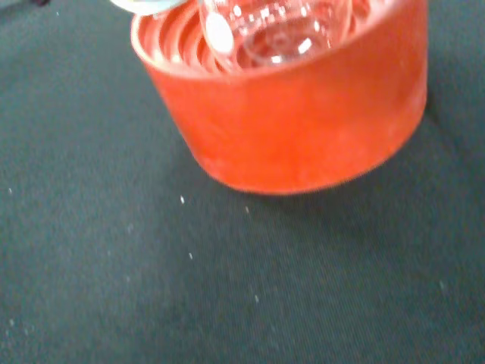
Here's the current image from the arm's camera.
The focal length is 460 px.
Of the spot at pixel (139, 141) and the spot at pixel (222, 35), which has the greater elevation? The spot at pixel (222, 35).
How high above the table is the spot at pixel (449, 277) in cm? 0.0 centimetres.
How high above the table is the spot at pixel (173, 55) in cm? 3.9 centimetres.
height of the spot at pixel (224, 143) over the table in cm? 2.3 centimetres.
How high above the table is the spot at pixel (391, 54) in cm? 3.7 centimetres.
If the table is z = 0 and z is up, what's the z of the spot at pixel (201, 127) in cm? 2.8 centimetres.
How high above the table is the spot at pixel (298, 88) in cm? 4.1 centimetres.
